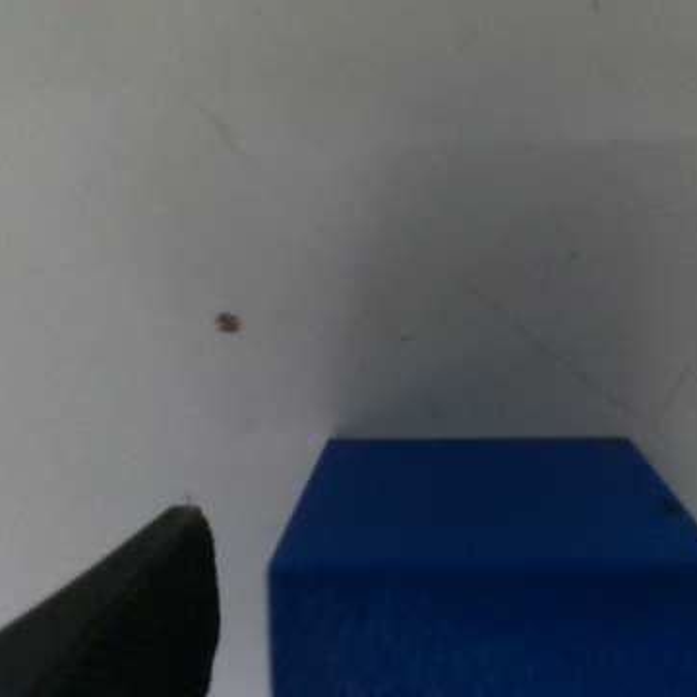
fingertips → the blue cube located at [498, 568]: 1 centimetre
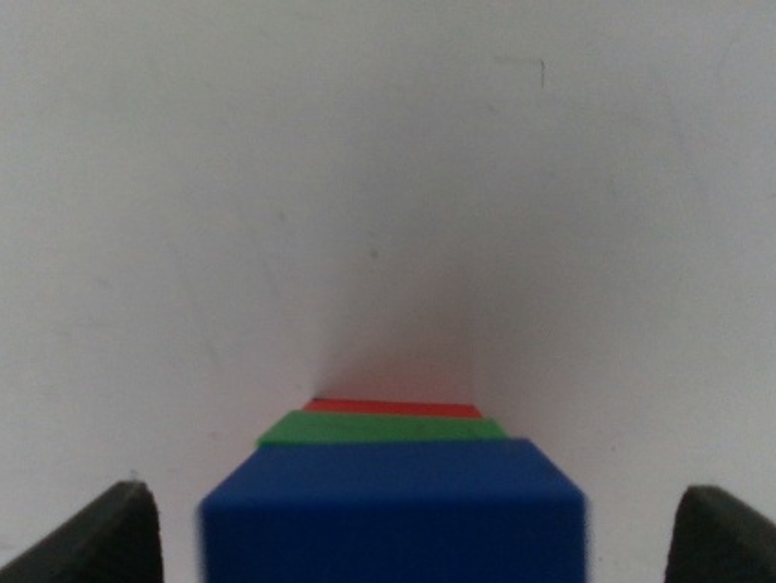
fingertips → the blue cube located at [393, 552]: 3 centimetres
